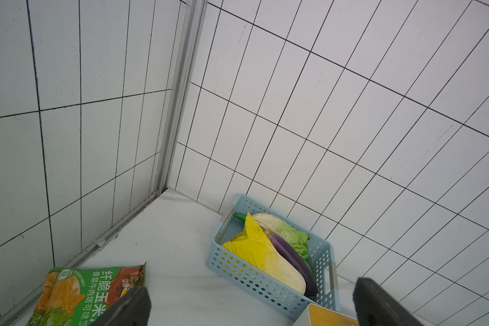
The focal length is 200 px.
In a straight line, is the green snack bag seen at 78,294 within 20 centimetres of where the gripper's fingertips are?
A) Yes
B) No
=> B
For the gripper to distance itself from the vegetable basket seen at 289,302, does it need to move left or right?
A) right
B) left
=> B
